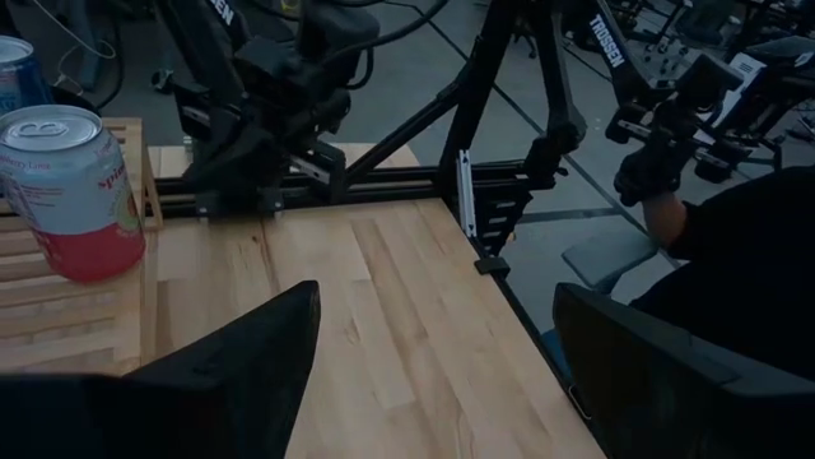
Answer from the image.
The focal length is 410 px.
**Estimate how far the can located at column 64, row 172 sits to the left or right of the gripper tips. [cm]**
About 23.1 centimetres left, I think.

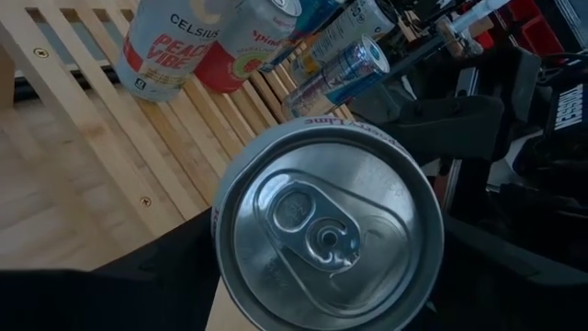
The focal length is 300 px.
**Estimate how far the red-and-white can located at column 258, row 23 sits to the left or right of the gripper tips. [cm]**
About 4.4 centimetres left, I think.

